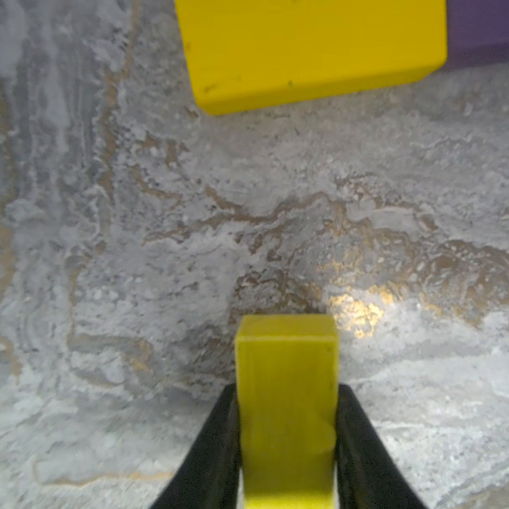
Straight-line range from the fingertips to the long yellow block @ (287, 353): 3 cm.
